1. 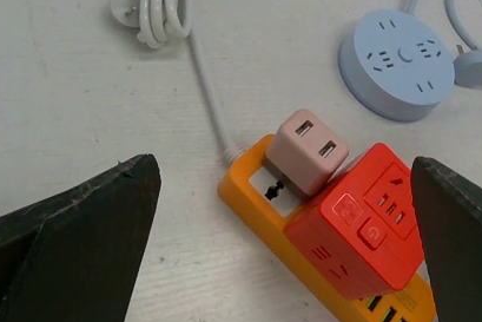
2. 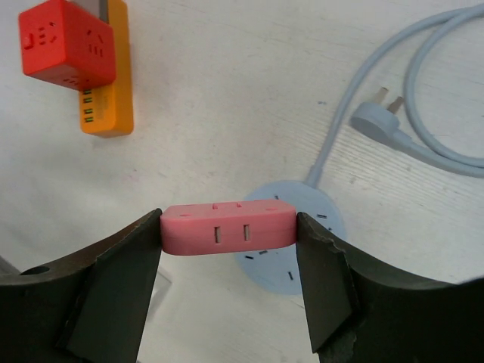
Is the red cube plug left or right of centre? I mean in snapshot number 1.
Right
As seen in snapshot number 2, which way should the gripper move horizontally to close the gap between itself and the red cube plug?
Left
